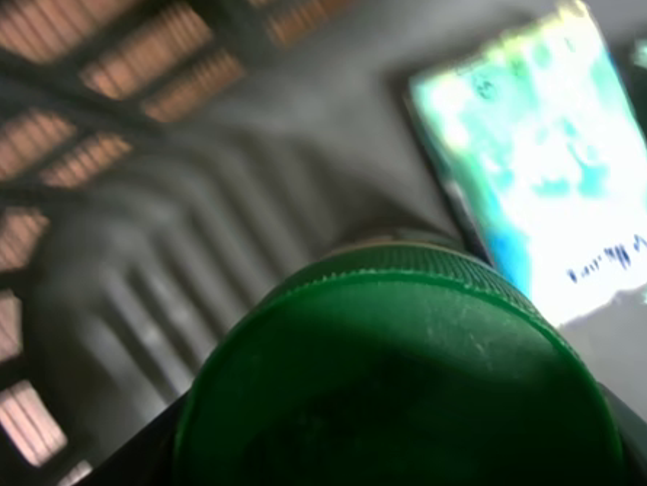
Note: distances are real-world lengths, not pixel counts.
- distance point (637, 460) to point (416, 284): 1.5 inches.
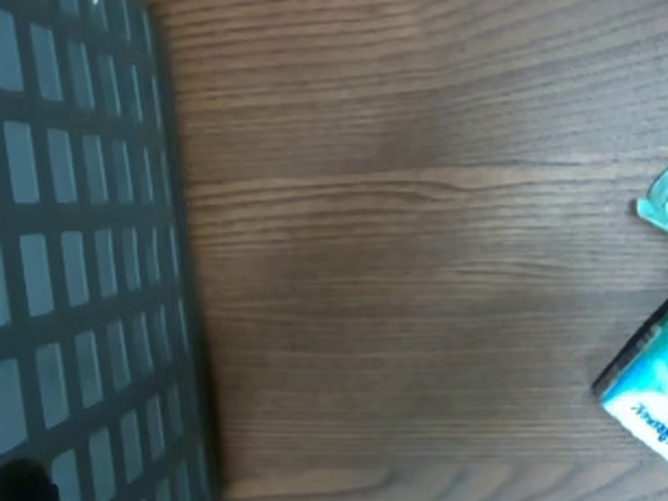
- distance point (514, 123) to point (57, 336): 9.3 inches.
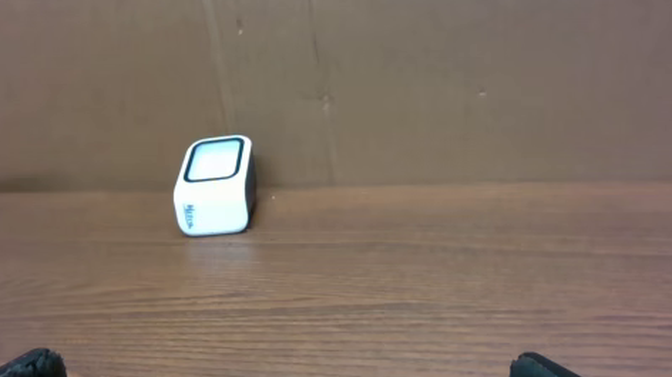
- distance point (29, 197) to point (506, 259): 30.2 inches.
